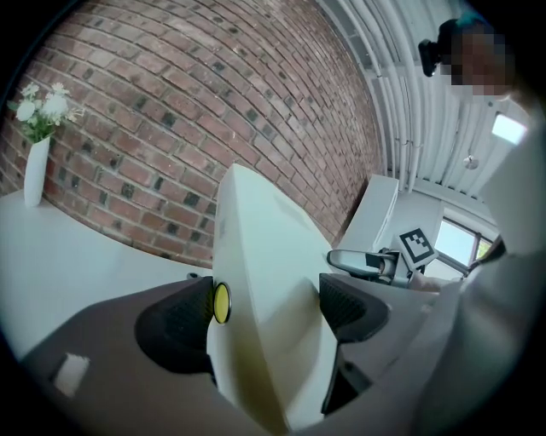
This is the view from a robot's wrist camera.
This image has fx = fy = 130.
**What is the true 3D distance from the small yellow disc seen at (220, 302) to the spot at pixel (367, 178)? Give it in m. Round it. Format: JSON**
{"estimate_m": 1.56}

**Give me the depth of the spot at pixel (223, 170). Give it in m. Round it. Format: JSON**
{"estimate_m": 0.40}

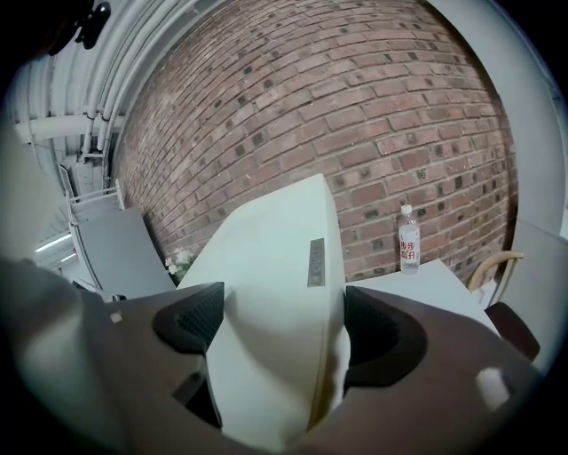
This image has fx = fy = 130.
**What is the true 3D distance from the spot at pixel (265, 238) to the grey strip seen at (318, 261)? Give it in m. Round it. Format: JSON**
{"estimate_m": 0.05}

**Give me the depth of the spot at pixel (378, 139). Give it in m. Round it. Format: JSON**
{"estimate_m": 0.30}

